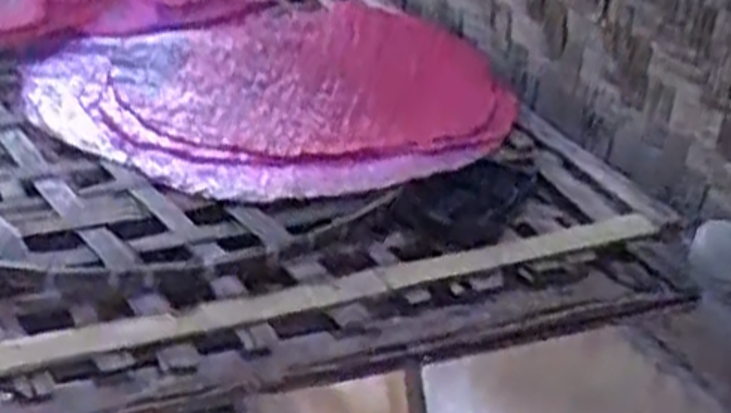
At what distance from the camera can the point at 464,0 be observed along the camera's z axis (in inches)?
53.32

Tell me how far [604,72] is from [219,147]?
1.683ft

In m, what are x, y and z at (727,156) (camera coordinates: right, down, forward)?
(0.351, -0.049, 1.039)

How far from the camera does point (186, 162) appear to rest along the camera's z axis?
0.755 m

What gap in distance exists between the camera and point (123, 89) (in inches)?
33.77

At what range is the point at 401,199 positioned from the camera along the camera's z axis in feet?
2.472

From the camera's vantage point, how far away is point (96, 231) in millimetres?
659

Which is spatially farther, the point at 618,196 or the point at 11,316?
the point at 618,196

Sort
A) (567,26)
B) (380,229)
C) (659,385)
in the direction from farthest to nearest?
(567,26) > (659,385) > (380,229)

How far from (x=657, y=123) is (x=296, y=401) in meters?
0.867

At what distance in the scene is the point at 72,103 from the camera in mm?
839

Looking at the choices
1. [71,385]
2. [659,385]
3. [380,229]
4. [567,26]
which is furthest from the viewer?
[567,26]

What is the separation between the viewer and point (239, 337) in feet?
2.057

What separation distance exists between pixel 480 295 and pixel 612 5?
0.458 meters

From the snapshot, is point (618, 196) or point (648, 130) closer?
point (618, 196)

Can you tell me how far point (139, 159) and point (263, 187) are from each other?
9.1cm

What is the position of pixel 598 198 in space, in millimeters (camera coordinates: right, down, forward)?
(176, -6, 808)

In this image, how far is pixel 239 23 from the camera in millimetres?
1004

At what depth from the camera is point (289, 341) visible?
0.636m

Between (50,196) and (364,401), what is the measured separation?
3.070 ft

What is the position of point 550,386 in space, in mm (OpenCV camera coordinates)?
(207, 201, 1193)

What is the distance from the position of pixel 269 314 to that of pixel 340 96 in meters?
0.258
